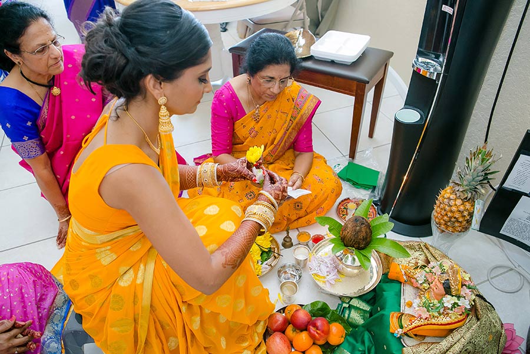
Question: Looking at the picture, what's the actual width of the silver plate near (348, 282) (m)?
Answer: 0.24 metres.

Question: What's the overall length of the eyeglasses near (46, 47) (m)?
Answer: 0.14 metres.

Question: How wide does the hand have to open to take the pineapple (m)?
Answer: 0.10 metres.

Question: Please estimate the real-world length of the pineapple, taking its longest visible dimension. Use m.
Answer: 0.30 metres.

